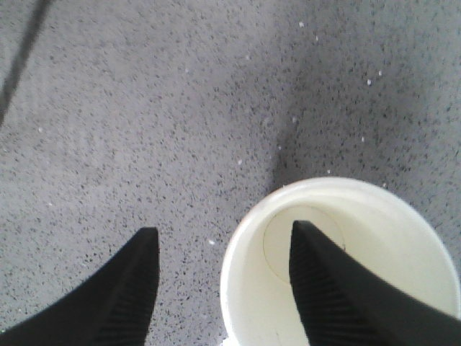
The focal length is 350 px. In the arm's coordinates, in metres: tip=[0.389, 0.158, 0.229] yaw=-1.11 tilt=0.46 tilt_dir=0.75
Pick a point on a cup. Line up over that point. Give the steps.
Cup: at (365, 219)
Where the gripper would land: (235, 229)
Gap right in the image ≈ 0.065 m
Gap up in the image ≈ 0.002 m
Image right, in the arm's axes = (cos(yaw), sin(yaw)) = (cos(-1.11), sin(-1.11)) = (0.445, -0.896)
Image up, in the arm's axes = (-sin(yaw), cos(yaw)) = (0.896, 0.445)
Move = gap right × image right + gap up × image up = 0.065 × (0.445, -0.896) + 0.002 × (0.896, 0.445) = (0.031, -0.057) m
New position = tip + move = (0.389, 0.158) + (0.031, -0.057) = (0.420, 0.101) m
Distance to move = √(0.031² + (-0.057)²) = 0.065 m
Lined up before moving (within 0.02 m)? 0.065 ≥ 0.02, so no
